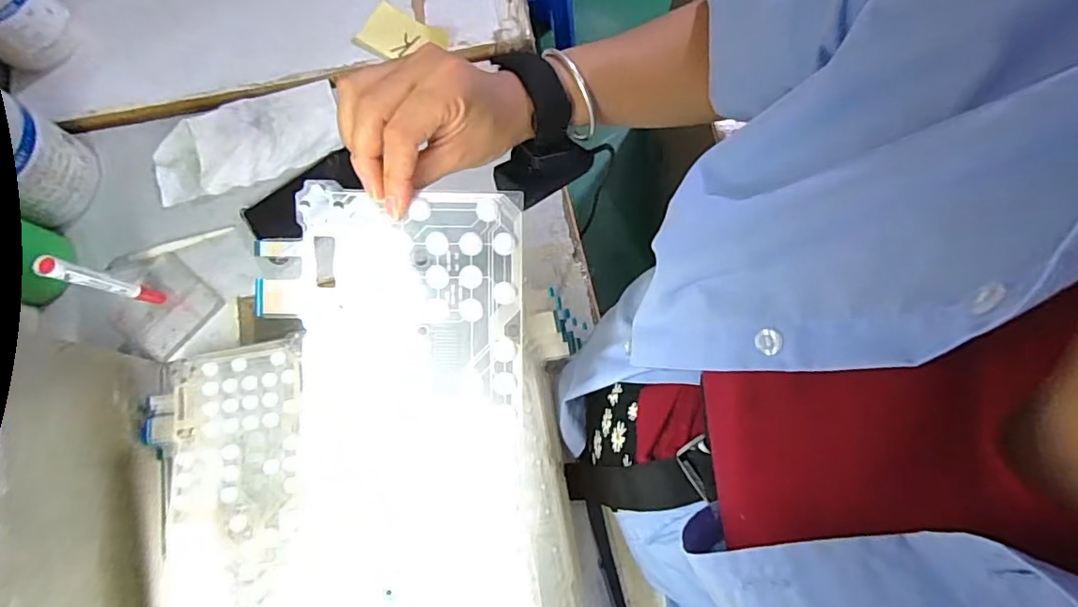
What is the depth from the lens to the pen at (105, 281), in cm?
49.5
